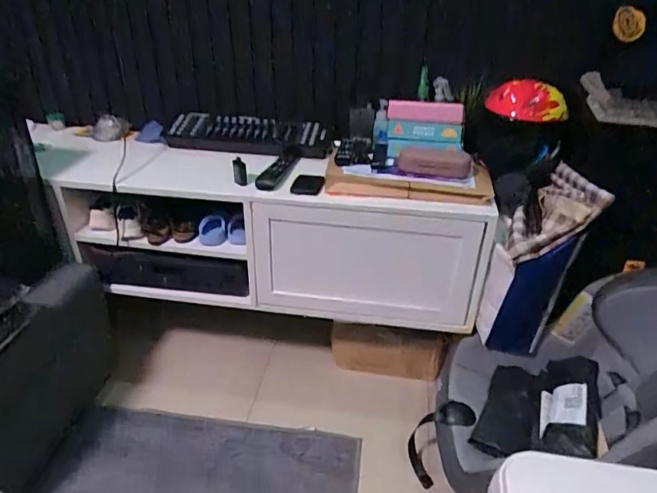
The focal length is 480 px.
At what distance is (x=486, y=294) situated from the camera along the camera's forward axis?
3.801 ft

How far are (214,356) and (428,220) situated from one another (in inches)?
33.74

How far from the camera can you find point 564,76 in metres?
1.327

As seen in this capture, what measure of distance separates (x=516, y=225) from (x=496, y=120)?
0.275 metres

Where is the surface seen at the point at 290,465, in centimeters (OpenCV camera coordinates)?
(-9.9, 56.9, 126.1)

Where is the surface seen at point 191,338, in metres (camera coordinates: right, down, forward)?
(-0.462, 0.310, 1.631)

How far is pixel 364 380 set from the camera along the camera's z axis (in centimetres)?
151.7

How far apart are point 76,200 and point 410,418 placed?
107.2 cm

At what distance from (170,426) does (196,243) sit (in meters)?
0.520

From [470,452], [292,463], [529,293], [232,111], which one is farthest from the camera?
[232,111]

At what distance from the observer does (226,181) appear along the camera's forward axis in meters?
1.185

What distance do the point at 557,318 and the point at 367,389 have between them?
585 mm

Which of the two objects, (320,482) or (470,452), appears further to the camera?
(320,482)

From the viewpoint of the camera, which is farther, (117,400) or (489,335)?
(117,400)

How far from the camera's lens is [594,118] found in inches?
39.81

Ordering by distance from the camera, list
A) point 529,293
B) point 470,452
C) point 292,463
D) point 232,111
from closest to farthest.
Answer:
point 470,452 → point 529,293 → point 292,463 → point 232,111

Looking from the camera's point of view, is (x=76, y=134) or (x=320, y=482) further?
(x=76, y=134)

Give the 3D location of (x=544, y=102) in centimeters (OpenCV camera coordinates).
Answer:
(50.5, -33.7, 113.1)

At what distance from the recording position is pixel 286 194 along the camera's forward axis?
114.7cm

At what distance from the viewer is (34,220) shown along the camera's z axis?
3.897 feet

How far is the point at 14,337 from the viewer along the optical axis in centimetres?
103.9

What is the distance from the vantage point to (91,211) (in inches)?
48.88

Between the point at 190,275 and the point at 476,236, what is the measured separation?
74.5cm
